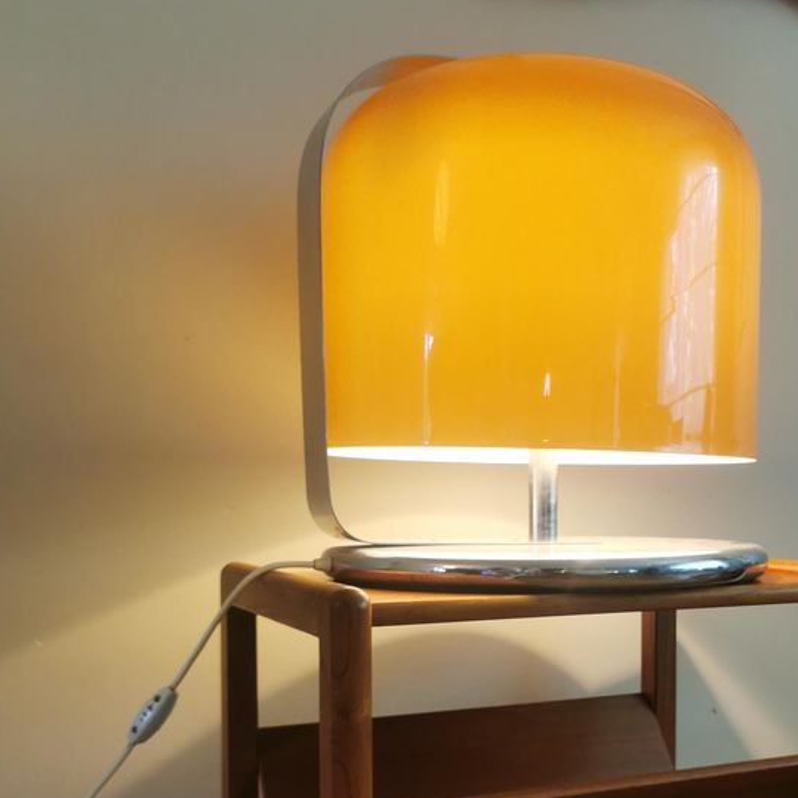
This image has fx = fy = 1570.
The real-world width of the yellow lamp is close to 37 cm.
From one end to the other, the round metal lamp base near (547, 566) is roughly 36 cm.
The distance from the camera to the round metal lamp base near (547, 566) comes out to 125 cm.
